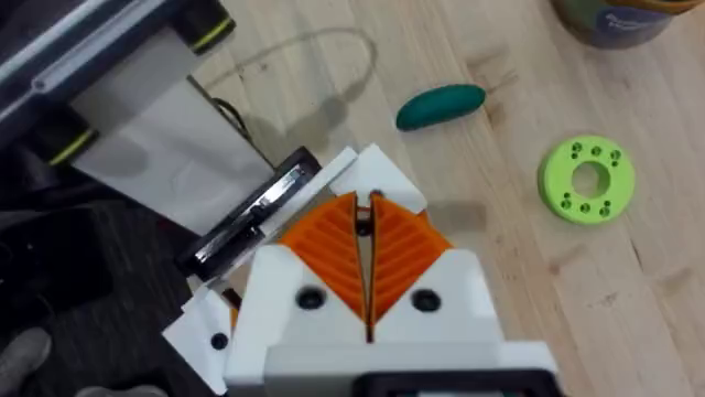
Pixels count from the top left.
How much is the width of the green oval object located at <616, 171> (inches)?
3.6 inches
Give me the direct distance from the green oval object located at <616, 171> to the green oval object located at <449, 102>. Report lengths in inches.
6.9 inches
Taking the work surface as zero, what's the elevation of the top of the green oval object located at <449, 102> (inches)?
1.2 inches
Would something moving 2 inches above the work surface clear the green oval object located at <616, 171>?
yes
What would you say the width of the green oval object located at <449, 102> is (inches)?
1.2 inches
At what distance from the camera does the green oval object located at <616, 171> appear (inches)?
15.4 inches
